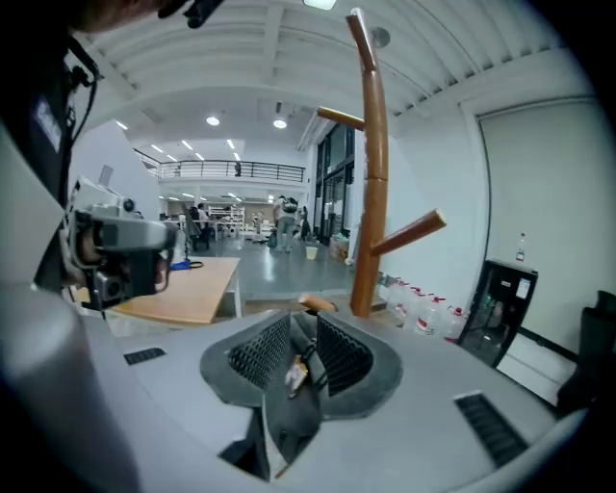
What distance separates pixel x=333, y=281 from the camera? Answer in m.
2.30 meters from the camera.
Estimate, in the real 3D scene, the distance from pixel x=356, y=112 to the coat rack at x=368, y=193. Answer in m.
The distance is about 2.27 meters.
Guess how far the coat rack at x=368, y=193 is from the lens. Answer in m.
Estimated at 0.17 meters.
Less than 5 meters from the camera: is that where pixel x=341, y=254 is?
Yes
